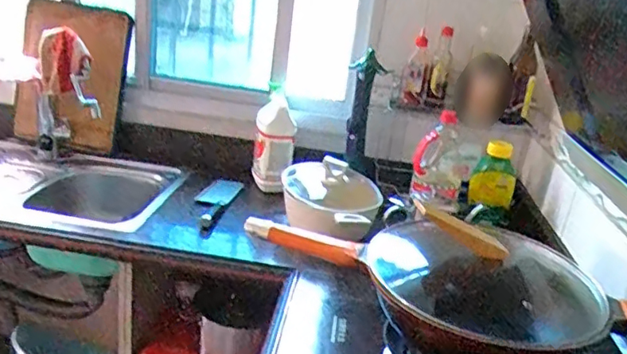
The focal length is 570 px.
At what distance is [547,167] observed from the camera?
1.345 m

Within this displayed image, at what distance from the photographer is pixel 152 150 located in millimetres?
1761

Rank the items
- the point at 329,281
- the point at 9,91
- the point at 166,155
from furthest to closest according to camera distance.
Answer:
1. the point at 166,155
2. the point at 9,91
3. the point at 329,281

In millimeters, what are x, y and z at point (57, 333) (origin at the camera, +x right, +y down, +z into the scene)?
(-648, 396, 1448)

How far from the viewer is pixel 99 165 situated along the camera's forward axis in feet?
4.877

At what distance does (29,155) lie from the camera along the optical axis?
4.913ft

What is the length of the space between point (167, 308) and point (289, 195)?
14.39 inches

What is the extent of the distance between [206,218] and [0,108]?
78.9 centimetres

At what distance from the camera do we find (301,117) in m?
1.368

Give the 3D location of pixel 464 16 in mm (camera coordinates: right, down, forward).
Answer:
(353, -375, 1337)

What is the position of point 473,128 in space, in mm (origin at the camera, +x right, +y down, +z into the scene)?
(386, -116, 1381)

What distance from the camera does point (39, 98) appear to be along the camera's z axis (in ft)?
4.843

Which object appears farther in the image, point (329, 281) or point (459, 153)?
point (459, 153)

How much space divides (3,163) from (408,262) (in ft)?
3.578

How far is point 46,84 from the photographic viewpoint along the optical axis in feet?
4.666

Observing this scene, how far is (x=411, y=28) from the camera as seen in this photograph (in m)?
1.325

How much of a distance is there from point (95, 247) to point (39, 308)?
0.655 metres

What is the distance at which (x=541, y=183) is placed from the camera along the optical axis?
1377 mm

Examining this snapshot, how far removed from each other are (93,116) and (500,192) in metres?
0.985

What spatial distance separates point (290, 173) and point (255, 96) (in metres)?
0.567

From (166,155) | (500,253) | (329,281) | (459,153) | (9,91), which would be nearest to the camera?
(500,253)

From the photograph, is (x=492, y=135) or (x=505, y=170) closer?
(x=505, y=170)
